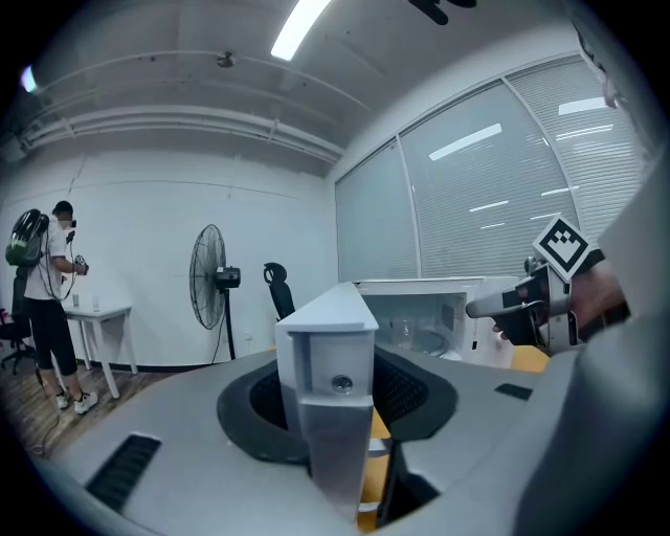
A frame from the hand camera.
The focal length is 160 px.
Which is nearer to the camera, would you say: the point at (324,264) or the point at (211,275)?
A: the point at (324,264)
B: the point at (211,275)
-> B: the point at (211,275)
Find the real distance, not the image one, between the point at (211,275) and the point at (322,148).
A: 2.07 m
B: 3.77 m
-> A: 2.07 m
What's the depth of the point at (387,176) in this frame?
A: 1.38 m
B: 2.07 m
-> A: 1.38 m
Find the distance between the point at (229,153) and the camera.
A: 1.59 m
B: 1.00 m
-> A: 1.59 m
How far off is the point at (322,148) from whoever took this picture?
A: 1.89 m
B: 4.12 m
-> A: 1.89 m
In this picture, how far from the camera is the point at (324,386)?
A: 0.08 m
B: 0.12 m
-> A: 0.08 m
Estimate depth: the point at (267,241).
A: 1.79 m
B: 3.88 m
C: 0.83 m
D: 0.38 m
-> A: 1.79 m
